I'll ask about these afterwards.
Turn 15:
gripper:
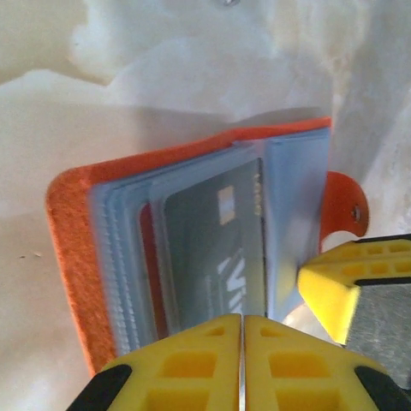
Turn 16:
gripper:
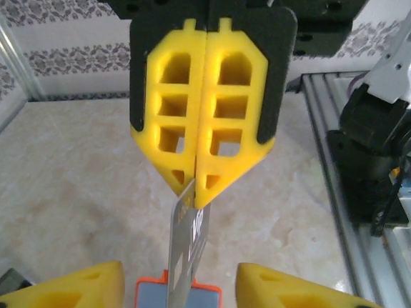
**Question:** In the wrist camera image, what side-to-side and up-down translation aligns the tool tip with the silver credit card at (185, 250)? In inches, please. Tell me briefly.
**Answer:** 0.1in to the right and 0.0in up.

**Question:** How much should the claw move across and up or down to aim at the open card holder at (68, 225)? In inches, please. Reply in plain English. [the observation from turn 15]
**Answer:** 1.6in to the left and 1.3in up to line up with the open card holder at (68, 225).

